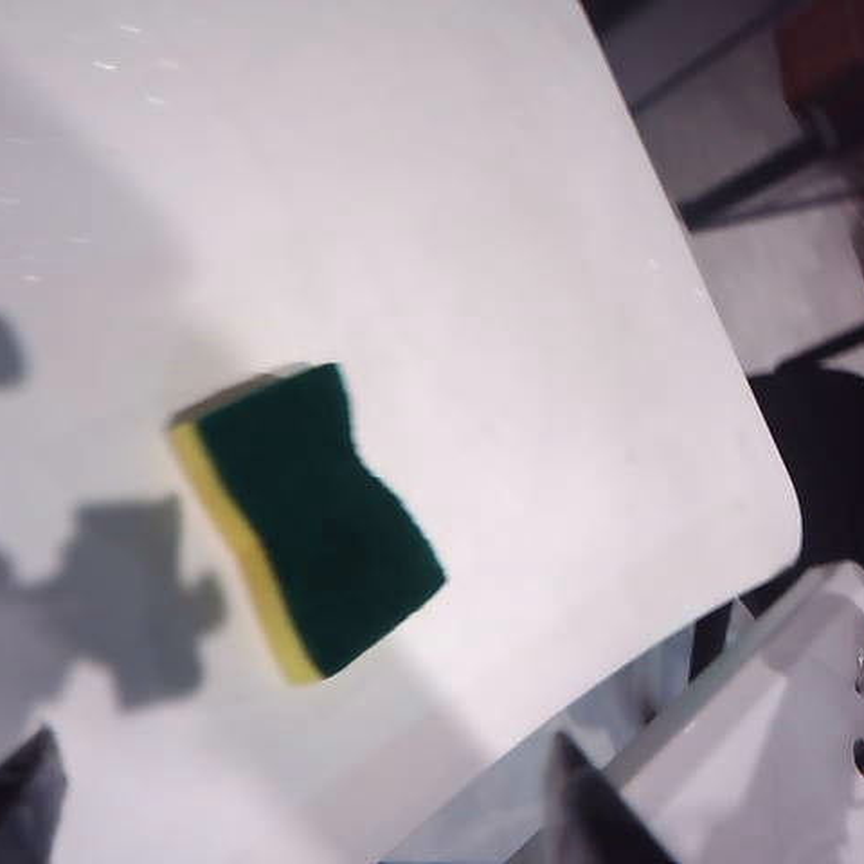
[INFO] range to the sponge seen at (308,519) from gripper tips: 20.4 cm.
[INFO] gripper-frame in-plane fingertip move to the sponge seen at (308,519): Left: 1.9 cm; down: 9.3 cm.
